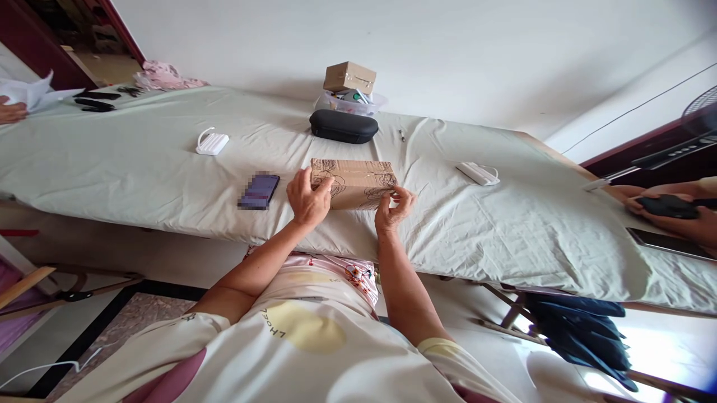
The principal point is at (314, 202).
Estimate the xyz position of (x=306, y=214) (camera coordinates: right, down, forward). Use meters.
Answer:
(-0.015, 0.032, 0.351)

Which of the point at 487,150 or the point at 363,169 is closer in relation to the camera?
the point at 363,169

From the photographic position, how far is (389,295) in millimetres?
352

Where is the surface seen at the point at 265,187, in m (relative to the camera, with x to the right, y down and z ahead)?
(-0.143, -0.061, 0.522)

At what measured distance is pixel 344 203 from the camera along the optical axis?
0.454 meters

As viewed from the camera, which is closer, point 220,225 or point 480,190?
point 220,225

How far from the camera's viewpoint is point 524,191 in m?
0.658

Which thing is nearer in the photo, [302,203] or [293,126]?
[302,203]

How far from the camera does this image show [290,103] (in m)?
1.096

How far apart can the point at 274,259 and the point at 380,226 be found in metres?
0.247

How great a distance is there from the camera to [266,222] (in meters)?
0.452

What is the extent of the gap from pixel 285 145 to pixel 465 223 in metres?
0.708

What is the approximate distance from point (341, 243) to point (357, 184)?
0.191m

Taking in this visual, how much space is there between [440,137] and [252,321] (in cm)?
117.0

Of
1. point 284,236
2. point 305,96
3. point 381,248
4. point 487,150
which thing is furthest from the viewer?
point 305,96

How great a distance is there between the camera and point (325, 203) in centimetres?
36.3

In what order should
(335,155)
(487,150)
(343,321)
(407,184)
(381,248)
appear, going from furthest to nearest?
(487,150) > (335,155) > (407,184) > (381,248) > (343,321)

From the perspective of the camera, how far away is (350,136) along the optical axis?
0.723 m

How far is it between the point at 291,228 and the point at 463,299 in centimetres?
106.8

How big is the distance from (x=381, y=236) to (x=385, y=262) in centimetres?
7.0

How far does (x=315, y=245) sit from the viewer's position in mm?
422

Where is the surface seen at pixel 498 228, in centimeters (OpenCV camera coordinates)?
(54.5, 10.0, 52.1)

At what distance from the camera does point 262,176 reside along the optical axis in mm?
562
